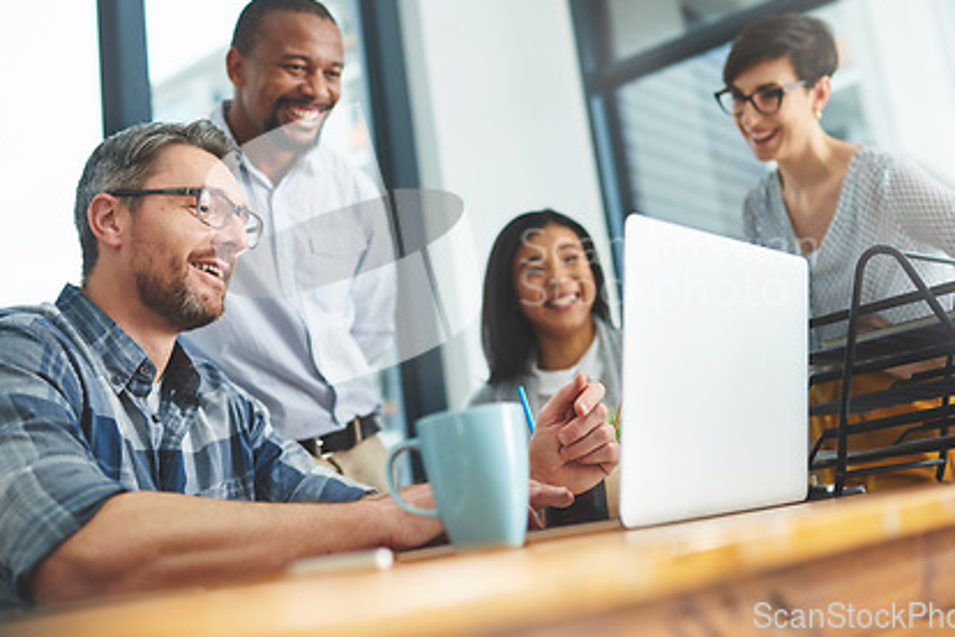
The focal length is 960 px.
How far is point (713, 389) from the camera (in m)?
0.84
